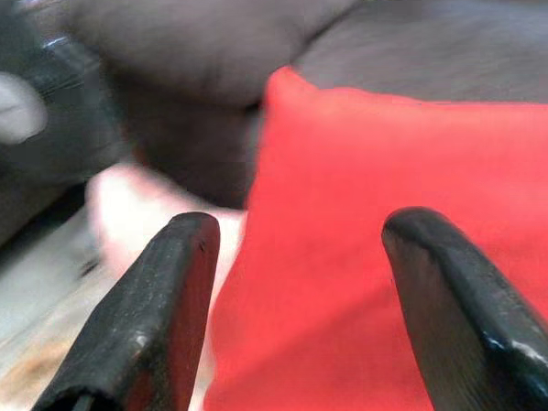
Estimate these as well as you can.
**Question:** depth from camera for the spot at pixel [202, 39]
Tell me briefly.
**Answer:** Close to 40.9 cm.

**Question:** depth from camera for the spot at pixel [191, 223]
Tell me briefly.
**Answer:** Close to 8.5 cm.

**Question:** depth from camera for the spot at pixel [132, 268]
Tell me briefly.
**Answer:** Close to 6.9 cm.

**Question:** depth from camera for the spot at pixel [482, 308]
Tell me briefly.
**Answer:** Close to 6.0 cm.

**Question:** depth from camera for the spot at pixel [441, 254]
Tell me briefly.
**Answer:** Close to 7.2 cm.

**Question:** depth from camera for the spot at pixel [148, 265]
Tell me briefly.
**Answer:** Close to 6.9 cm.

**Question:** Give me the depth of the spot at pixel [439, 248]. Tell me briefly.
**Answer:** Somewhere near 7.3 cm.

